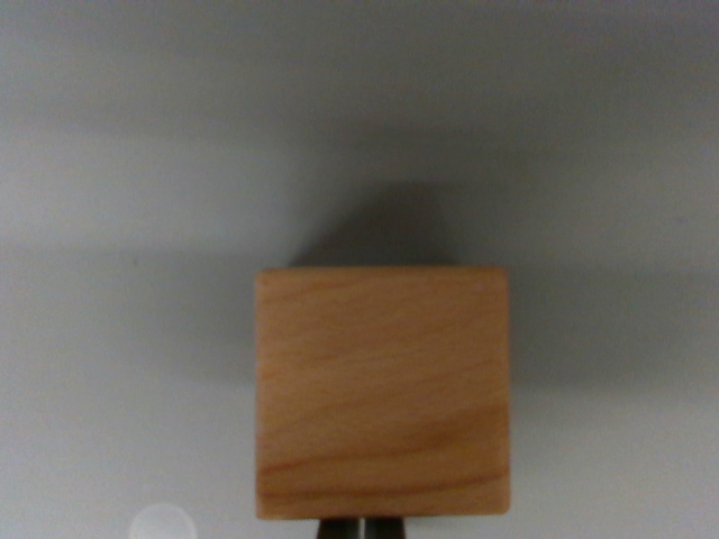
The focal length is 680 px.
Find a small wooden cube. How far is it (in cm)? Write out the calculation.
Location: (383, 367)
Endpoints: (258, 393), (508, 391)
Size in the image = √((508 − 258)² + (393 − 391)²) = 250 px
True size ≈ 4.2 cm
Distance = focal length × true size ÷ size in the image = 680 × 4.2 ÷ 250 = 11.4 cm
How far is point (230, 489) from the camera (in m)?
0.162
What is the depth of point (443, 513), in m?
0.116
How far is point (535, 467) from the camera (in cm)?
16.3
